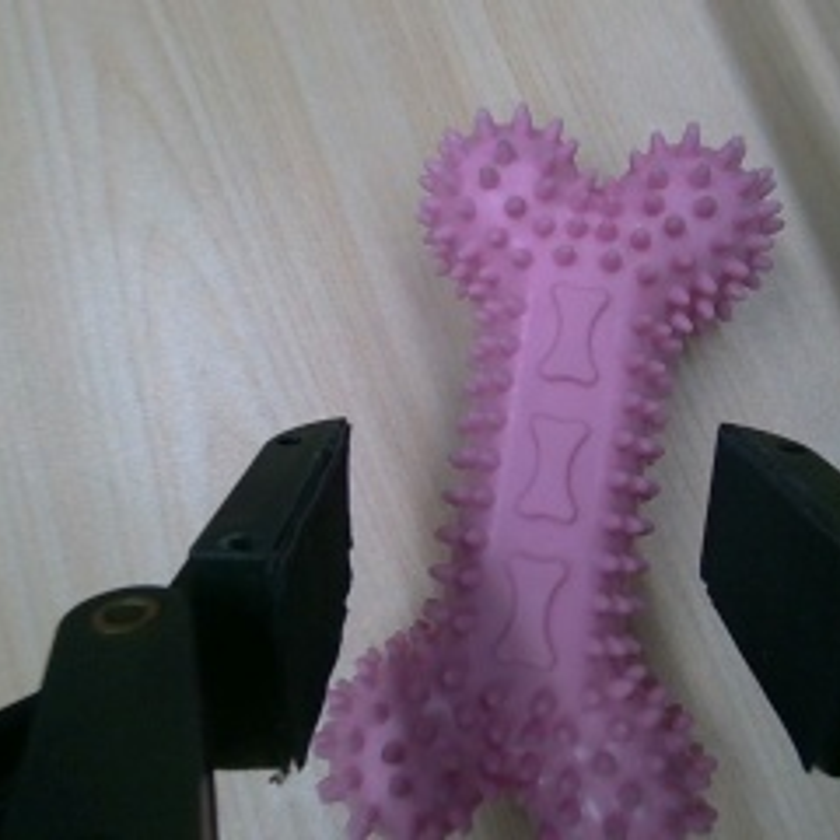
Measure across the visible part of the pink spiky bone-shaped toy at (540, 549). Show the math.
Real span: about 9.3 cm
Opposite edges: (513, 792), (582, 176)
Span in the image = sqrt((582 - 513)^2 + (792 - 176)^2) = 620 px
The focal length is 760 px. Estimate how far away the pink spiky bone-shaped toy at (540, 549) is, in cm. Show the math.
Depth = focal length * real span / span in the image = 760 * 9.3 / 620 = 11.4 cm
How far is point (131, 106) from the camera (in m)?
0.16
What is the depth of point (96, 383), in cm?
14.9
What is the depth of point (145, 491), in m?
0.14
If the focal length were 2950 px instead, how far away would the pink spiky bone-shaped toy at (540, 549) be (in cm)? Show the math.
Depth = focal length * real span / span in the image = 2950 * 9.3 / 620 = 44.3 cm
